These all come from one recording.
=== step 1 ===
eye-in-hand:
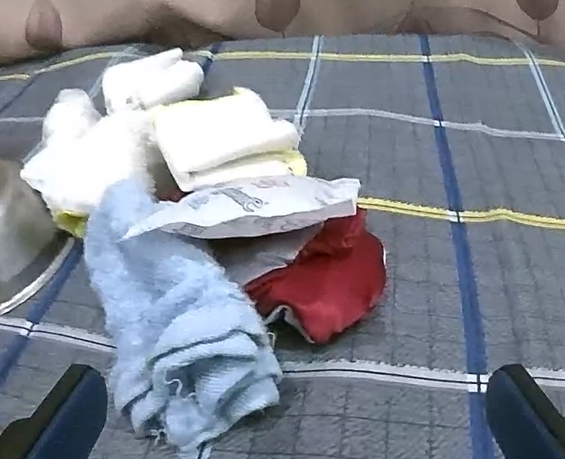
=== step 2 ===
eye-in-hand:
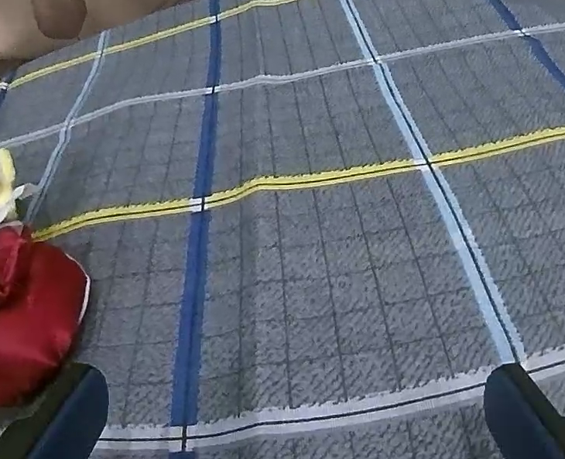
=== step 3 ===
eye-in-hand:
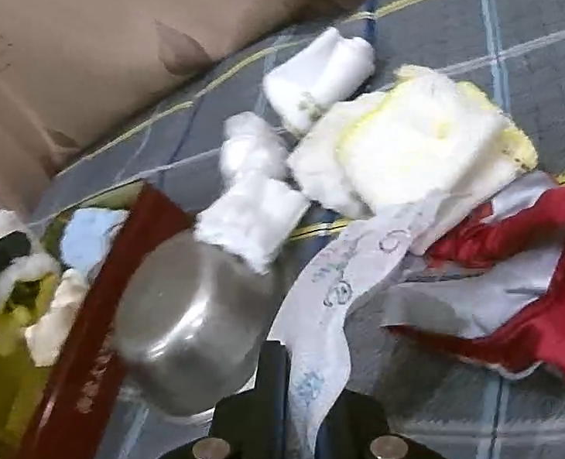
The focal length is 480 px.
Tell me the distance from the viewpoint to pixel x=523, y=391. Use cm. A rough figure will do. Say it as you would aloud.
Fifteen centimetres.
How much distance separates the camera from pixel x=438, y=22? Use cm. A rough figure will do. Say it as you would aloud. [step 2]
Twenty-nine centimetres.
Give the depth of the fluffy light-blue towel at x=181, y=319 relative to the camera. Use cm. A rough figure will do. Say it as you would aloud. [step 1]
Fifteen centimetres.
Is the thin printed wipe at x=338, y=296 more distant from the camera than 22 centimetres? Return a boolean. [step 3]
False
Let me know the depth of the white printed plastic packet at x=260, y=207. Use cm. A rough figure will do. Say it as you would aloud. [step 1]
Sixteen centimetres.
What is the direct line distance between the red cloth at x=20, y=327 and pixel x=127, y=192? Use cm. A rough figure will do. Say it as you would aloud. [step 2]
Ten centimetres.
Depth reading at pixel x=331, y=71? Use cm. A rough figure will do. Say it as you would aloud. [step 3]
Thirty-two centimetres.
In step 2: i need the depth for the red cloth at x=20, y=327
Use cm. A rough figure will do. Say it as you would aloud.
Fifteen centimetres.
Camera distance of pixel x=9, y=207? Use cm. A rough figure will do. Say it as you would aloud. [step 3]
Seventy-six centimetres.
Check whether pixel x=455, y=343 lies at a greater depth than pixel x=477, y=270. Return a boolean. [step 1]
False
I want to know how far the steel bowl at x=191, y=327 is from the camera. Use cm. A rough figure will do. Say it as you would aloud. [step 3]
Twenty-three centimetres.
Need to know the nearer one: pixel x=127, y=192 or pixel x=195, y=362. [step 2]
Pixel x=195, y=362.
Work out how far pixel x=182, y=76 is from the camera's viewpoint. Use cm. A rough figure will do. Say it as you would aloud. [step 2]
Thirty-one centimetres.
